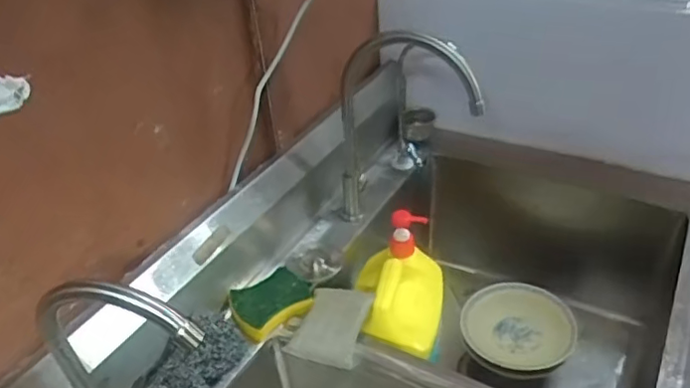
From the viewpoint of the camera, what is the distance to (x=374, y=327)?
2.515ft

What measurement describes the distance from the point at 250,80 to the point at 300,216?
22.8cm

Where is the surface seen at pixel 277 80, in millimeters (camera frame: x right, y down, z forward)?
(-104, -177, 892)

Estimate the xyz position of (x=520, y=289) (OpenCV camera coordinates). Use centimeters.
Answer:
(31.2, 16.9, 102.2)

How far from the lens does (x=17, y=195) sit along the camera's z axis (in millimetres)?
595

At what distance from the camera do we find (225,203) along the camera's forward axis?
0.786 metres

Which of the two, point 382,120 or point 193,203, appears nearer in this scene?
point 193,203

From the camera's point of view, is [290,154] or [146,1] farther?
[290,154]

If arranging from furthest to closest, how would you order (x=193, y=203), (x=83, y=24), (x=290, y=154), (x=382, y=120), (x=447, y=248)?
(x=447, y=248)
(x=382, y=120)
(x=290, y=154)
(x=193, y=203)
(x=83, y=24)

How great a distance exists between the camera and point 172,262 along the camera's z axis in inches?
28.08

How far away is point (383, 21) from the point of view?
1.288 metres

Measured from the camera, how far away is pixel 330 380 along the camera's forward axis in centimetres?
74.2

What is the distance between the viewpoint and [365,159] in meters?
1.027

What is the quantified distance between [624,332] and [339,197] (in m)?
0.565

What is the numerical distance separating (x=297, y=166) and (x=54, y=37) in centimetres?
43.1

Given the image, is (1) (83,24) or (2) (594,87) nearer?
(1) (83,24)

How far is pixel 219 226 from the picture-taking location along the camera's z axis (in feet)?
2.492

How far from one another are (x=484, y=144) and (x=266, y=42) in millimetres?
478

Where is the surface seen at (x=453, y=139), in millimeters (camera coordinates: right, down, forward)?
(209, -104, 1106)

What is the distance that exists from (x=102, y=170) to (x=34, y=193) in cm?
8.3

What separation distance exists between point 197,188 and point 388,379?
351 mm

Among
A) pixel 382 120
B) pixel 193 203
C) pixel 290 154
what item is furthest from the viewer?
pixel 382 120

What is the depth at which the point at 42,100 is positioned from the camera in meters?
0.600
